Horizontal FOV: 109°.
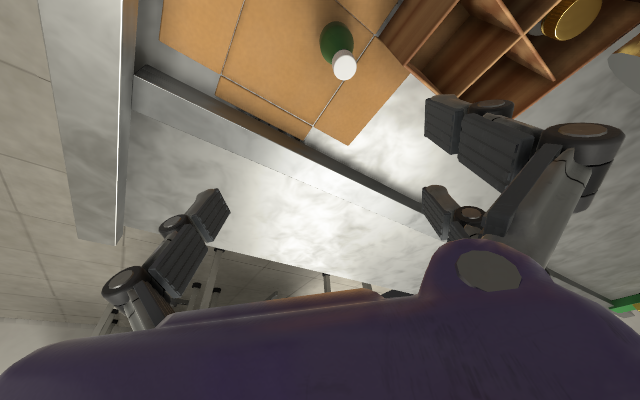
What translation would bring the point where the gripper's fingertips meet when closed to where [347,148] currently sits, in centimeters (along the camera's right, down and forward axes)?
(4.8, -7.7, 24.7)

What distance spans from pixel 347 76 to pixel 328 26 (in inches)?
3.30

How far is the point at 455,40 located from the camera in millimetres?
268

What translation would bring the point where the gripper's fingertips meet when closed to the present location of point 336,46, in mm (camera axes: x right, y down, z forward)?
(17, -140, 80)

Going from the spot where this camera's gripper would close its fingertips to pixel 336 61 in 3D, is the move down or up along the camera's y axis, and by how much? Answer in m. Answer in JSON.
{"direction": "up", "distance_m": 0.114}

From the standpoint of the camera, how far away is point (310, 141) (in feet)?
1.24

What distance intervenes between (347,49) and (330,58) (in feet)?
0.08

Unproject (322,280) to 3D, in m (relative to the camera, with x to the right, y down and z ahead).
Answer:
(0.029, 0.939, 2.683)

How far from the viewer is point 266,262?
228.8 cm

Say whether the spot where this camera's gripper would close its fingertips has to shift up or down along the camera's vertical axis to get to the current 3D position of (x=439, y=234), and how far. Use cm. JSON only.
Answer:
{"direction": "down", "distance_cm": 3.1}

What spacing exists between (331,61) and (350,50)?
0.082 feet

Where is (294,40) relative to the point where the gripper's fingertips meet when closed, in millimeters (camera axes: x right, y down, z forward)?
(-30, -179, 127)

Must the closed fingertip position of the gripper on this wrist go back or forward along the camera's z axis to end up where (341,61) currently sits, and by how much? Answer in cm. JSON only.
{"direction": "forward", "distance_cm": 6.1}

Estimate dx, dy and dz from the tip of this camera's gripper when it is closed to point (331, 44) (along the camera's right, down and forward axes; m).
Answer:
(0.012, -0.146, 0.087)

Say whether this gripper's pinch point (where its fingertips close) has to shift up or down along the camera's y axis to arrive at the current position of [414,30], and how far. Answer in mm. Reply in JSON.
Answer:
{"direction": "up", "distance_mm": 145}

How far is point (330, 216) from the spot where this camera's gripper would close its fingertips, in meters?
0.39

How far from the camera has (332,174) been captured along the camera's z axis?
389mm

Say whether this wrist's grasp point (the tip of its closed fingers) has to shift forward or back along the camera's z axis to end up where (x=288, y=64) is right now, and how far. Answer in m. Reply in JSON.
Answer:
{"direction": "forward", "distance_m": 0.146}

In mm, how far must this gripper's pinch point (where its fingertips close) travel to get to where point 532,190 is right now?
110

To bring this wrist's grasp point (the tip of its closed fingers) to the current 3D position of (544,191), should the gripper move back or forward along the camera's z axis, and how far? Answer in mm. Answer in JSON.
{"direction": "back", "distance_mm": 101}
